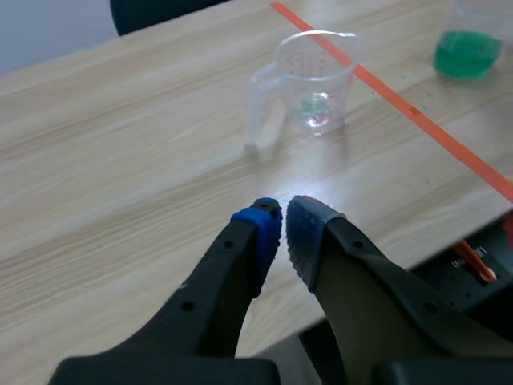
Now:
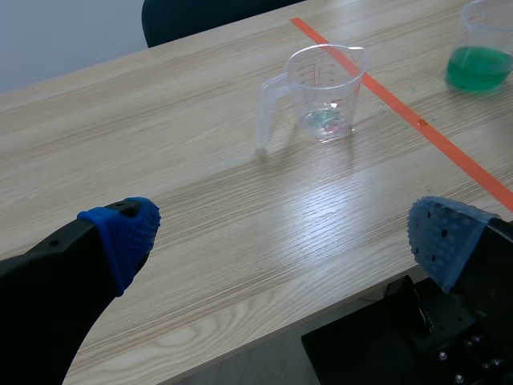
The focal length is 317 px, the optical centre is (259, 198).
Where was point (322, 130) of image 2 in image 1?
[314, 122]
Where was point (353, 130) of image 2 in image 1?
[345, 121]
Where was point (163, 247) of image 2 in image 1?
[155, 256]
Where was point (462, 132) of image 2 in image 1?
[455, 120]
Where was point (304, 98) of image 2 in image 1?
[296, 90]
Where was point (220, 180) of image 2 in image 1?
[210, 180]
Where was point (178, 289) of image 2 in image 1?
hidden
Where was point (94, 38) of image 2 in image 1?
[56, 25]
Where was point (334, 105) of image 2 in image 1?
[324, 95]
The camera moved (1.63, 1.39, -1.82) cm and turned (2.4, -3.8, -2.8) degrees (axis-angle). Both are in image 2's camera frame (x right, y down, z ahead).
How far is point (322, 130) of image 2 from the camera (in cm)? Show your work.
Same point in image 1: (314, 122)
Lens distortion: small
Without the rotation = (314, 122) rotated by (-2.4, 3.8, 2.8) degrees = (339, 138)
Shift in x = 339 - 322 = 17 px
Pixels from centre = 339 - 259 = 80 px
Depth = (focal length · move right - pixels from centre · move ahead) / shift = (317 · 1.63 - 80 · (-1.82)) / 17 = (516.71 - (-145.6)) / 17 = 662.31 / 17 = 39.0 cm
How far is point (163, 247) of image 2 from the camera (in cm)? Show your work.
Same point in image 1: (155, 256)
Lens distortion: small
Without the rotation = (155, 256) rotated by (-2.4, 3.8, 2.8) degrees = (174, 264)
Shift in y = 264 - 247 = 17 px
Pixels from centre = 264 - 198 = 66 px
Depth = (focal length · move down - pixels from centre · move ahead) / shift = (317 · 1.39 - 66 · (-1.82)) / 17 = (440.63 - (-120.12)) / 17 = 560.75 / 17 = 33.0 cm
